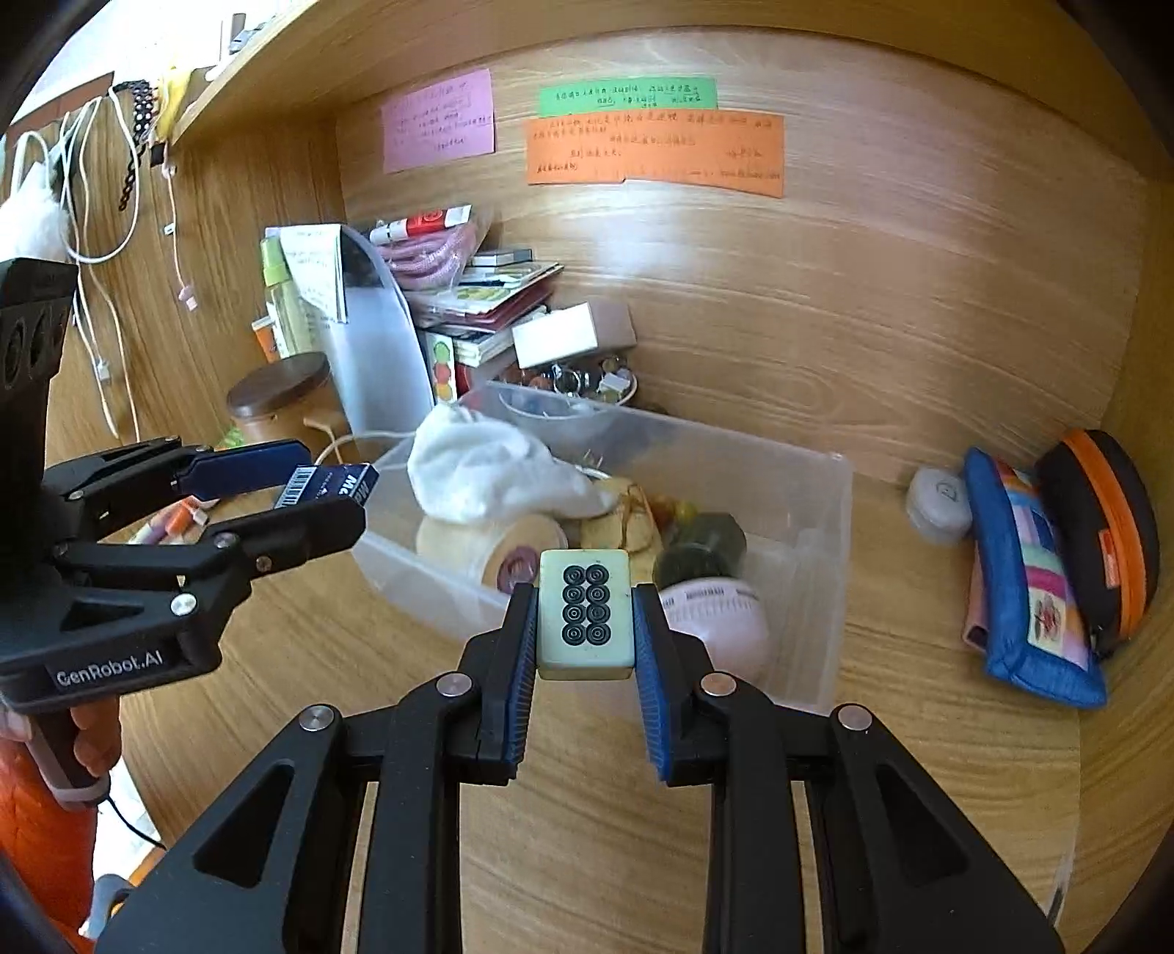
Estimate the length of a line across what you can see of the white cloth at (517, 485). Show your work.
Real span ≈ 11.3 cm
Edges: (412, 450), (601, 513)
Span in the image = √((601 − 412)² + (513 − 450)²) = 199 px
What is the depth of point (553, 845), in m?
0.153
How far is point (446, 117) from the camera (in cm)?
30.1
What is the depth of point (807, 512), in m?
0.257
